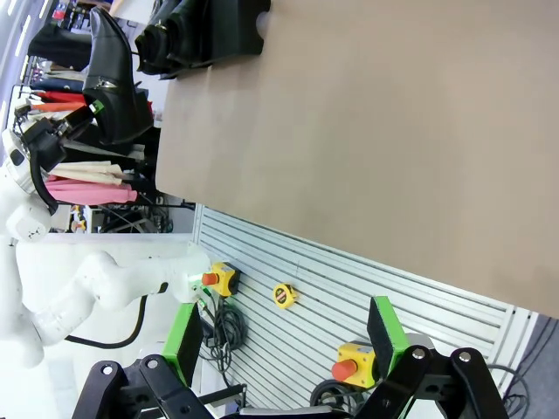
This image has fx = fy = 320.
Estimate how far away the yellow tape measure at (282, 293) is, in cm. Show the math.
Physical size ≈ 6.1 cm
Opposite edges: (277, 285), (290, 306)
Size in pixels = √((290 - 277)² + (306 - 285)²) = 25 px
Depth = focal length · physical size / size in pixels = 320 · 6.1 / 25 = 78.1 cm
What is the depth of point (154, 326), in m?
1.85
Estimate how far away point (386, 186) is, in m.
0.45
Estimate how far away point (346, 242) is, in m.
0.50
